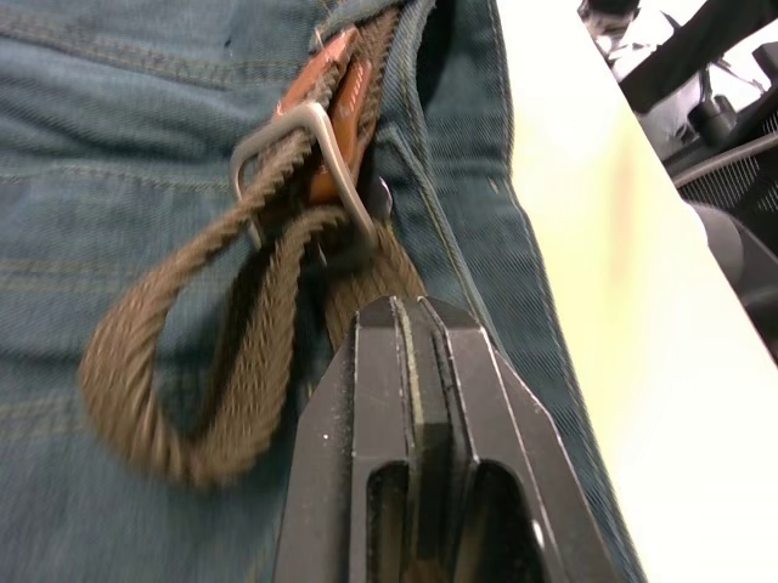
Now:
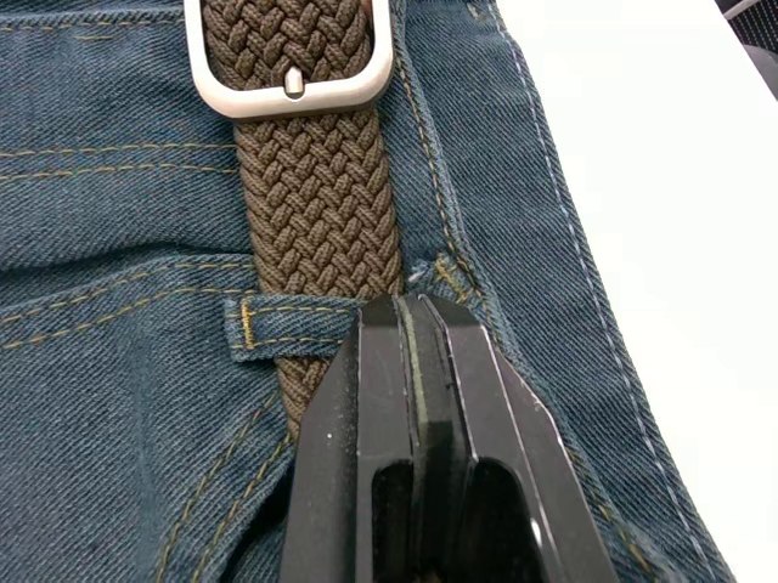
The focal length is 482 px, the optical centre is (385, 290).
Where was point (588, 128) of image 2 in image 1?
[583, 291]
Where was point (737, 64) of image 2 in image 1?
[693, 250]
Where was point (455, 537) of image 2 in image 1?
on the gripper
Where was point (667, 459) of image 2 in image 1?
[633, 554]
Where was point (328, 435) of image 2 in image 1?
on the gripper
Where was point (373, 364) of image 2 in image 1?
on the gripper
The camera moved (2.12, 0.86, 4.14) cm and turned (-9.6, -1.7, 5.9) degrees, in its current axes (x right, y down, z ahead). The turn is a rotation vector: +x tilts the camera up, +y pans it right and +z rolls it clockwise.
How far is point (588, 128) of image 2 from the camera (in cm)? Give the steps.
Same point in image 1: (583, 291)
Lens distortion: small
Without the rotation = (583, 291) rotated by (9.6, 1.7, -5.9) degrees = (598, 187)
Shift in y = 187 - 128 = 59 px
Pixels from centre = 187 - 290 = -103 px
Depth = (focal length · move down - pixels from centre · move ahead) / shift = (482 · 0.86 - (-103) · 4.14) / 59 = (414.52 - (-426.42)) / 59 = 840.94 / 59 = 14.3 cm
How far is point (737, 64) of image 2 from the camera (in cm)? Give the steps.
Same point in image 1: (693, 250)
Lens distortion: too large to triangulate
Depth by eye ≈ 15.4 cm
